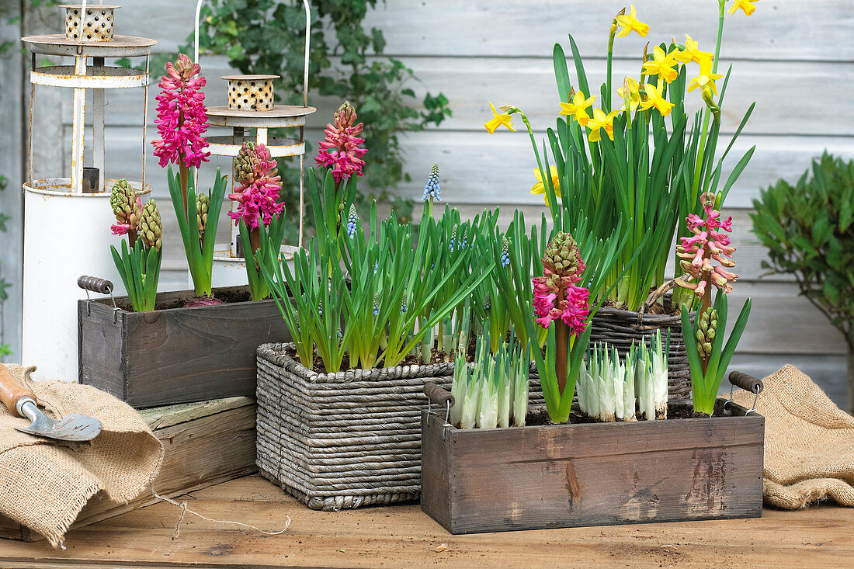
what depth is the wicker basket planter at pixel (342, 429) at
In centimeters, please.
=> 155 cm.
delta depth the point at (102, 17) vs the white twine at pixel (207, 518), in centimeters?
=> 26 cm.
How far apart, point to point, are the wicker basket planter at pixel (342, 429) and the weathered wood crate at pixel (590, 473), in centimeters?
=> 27 cm.
Give me the depth of the point at (414, 322). In centimeters, please.
=> 158 cm.
